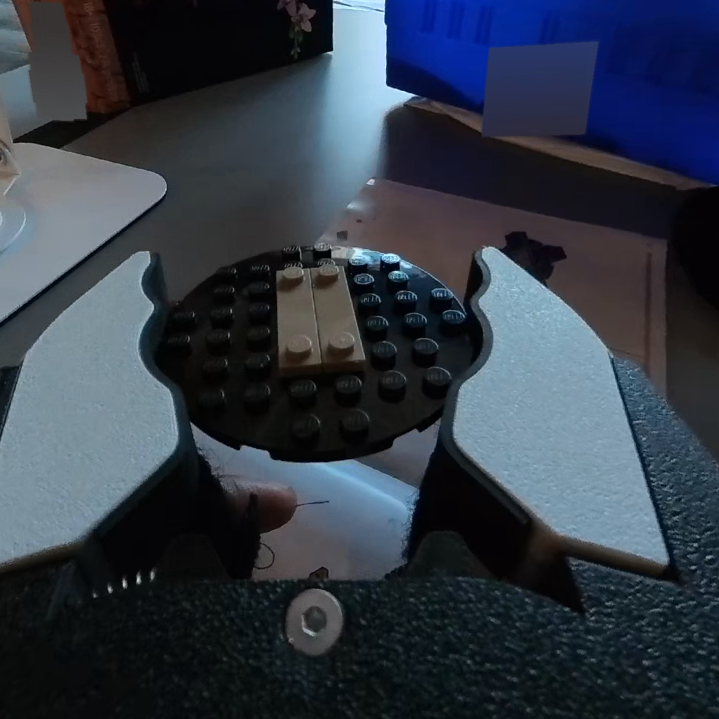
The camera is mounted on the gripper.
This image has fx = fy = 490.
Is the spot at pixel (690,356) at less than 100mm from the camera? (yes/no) no
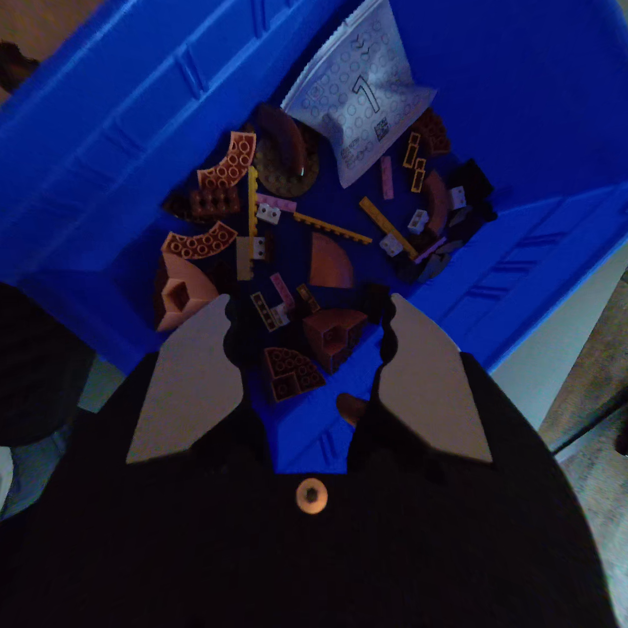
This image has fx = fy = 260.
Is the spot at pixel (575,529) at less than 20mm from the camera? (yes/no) no
